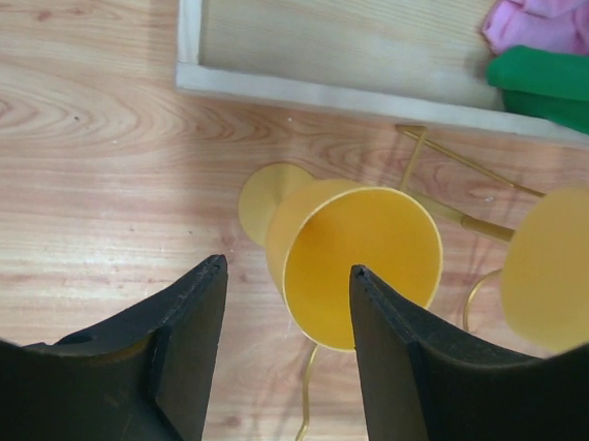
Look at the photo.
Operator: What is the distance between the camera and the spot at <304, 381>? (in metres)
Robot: About 0.385 m.
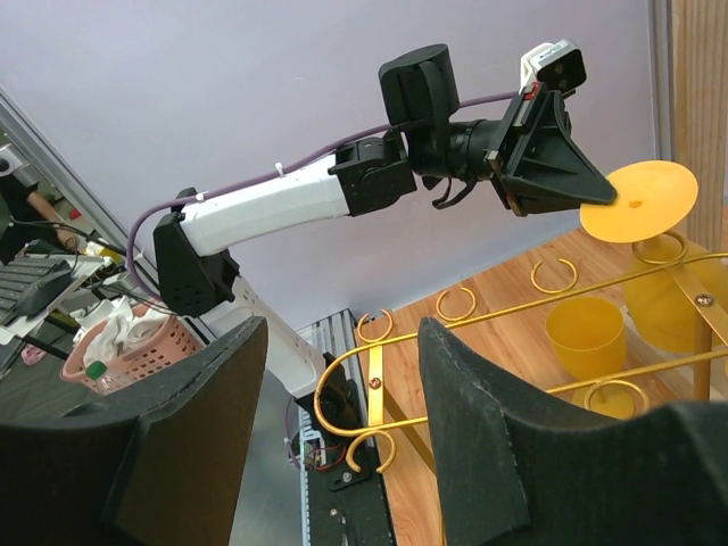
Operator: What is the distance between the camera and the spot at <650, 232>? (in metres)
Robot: About 0.298 m.
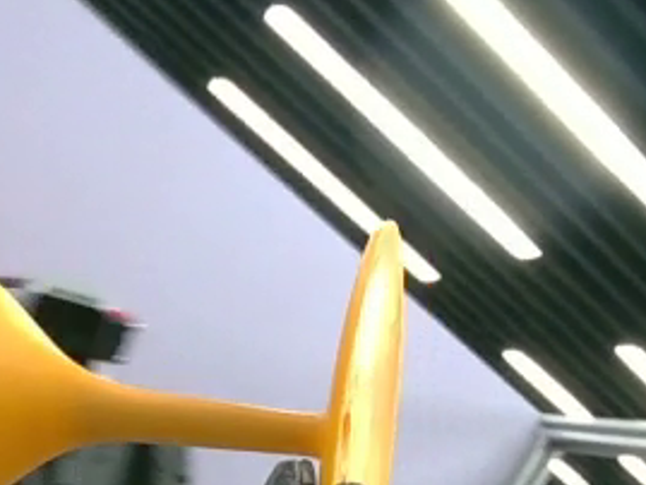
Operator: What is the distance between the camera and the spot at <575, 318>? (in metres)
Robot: About 3.330 m.
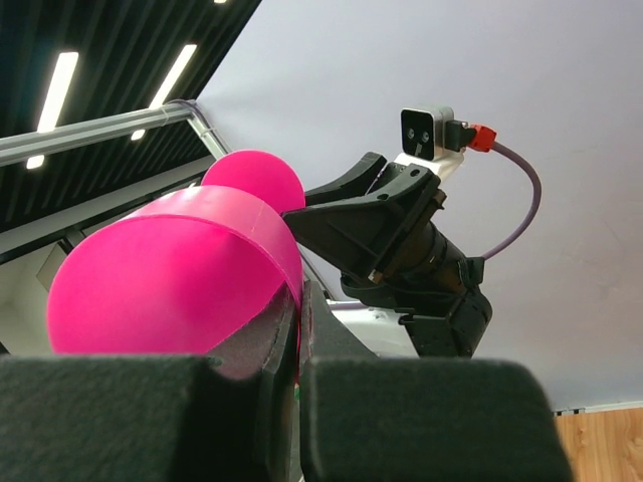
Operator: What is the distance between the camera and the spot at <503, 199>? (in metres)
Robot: About 0.652 m.
